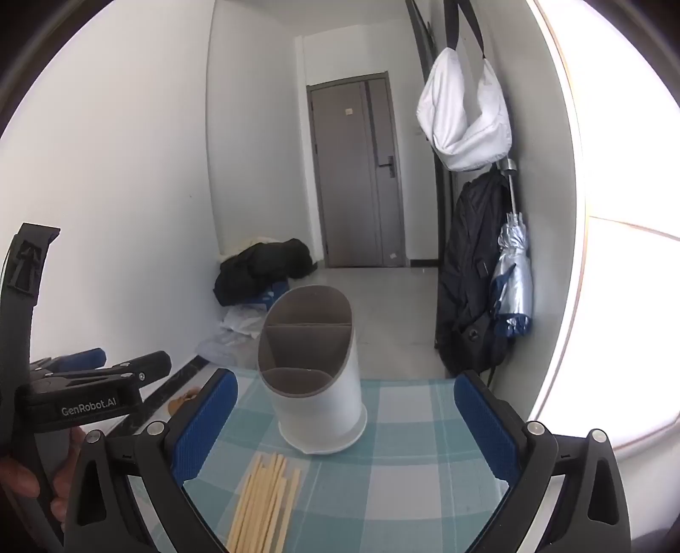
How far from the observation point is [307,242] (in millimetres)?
2494

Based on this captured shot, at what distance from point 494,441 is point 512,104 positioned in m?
0.551

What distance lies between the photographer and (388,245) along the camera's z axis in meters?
2.523

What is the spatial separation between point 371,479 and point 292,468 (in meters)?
0.091

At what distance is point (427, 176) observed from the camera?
2.152 meters

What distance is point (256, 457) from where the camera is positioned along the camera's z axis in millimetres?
265

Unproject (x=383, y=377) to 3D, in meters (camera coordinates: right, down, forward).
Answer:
(0.147, 0.336, 1.027)

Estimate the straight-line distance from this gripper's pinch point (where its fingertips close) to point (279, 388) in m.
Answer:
0.156

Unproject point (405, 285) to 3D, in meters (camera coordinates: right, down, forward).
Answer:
(0.456, -0.076, 2.036)

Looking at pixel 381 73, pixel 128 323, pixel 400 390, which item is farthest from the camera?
pixel 381 73

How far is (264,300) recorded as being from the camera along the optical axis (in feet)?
4.512

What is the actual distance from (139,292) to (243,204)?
90.3 centimetres

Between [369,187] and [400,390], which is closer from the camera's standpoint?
[400,390]

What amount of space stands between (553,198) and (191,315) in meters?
1.372

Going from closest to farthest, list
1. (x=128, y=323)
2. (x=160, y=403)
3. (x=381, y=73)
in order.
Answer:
(x=128, y=323) < (x=160, y=403) < (x=381, y=73)

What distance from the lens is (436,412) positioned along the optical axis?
12.28 inches

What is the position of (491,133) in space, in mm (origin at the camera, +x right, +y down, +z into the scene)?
(251, -284, 345)

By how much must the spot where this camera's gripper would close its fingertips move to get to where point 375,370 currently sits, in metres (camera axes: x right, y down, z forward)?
(0.119, 0.285, 0.954)

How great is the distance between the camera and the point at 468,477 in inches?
8.14

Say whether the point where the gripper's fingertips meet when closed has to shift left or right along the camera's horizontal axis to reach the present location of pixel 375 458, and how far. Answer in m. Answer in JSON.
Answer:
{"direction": "right", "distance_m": 0.031}

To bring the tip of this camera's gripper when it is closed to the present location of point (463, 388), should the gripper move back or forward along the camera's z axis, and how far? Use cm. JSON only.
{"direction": "back", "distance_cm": 3.3}

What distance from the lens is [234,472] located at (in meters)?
0.239

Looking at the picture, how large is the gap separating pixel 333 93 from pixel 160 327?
251.2cm

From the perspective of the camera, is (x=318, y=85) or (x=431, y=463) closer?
(x=431, y=463)

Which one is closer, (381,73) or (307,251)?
(307,251)

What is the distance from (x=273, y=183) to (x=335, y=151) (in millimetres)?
852

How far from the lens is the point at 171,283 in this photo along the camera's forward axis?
991 millimetres
